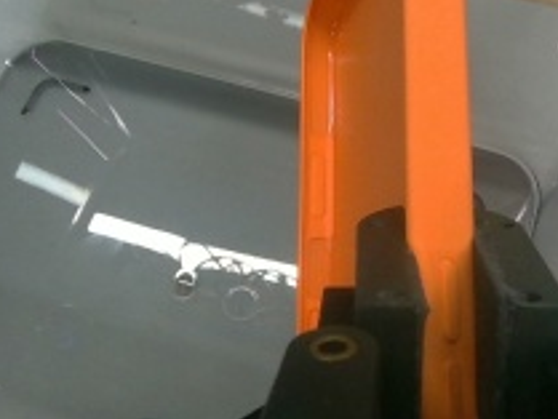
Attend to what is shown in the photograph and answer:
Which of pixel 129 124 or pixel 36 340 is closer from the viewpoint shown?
pixel 36 340

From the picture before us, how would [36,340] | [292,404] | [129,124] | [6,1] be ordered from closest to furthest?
[292,404], [36,340], [129,124], [6,1]

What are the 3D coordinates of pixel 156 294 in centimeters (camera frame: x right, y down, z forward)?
(-4.3, 3.1, 21.8)

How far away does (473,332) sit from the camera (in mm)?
84

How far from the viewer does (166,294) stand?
0.712 ft

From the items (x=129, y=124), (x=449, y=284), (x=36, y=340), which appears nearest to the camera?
(x=449, y=284)

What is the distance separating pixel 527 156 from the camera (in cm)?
20.6

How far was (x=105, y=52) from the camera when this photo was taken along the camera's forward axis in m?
0.261

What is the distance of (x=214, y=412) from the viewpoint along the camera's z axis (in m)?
0.199

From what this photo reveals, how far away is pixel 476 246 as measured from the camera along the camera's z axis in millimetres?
85

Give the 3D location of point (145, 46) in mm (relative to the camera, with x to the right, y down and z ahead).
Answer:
(-54, -68, 258)

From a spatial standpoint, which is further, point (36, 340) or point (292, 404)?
point (36, 340)

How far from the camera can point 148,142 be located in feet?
0.791

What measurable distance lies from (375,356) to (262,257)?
147 millimetres

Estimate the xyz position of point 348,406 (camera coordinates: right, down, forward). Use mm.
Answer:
(7, 21, 60)

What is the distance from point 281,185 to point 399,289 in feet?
0.487

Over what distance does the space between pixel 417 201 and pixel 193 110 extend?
16.6 cm

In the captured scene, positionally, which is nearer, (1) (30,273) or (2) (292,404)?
(2) (292,404)

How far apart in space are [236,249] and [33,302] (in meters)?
0.075

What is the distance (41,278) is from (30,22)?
0.116 metres

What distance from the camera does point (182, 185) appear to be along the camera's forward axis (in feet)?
0.759

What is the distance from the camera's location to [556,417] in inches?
2.67

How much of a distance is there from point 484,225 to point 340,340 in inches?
1.40
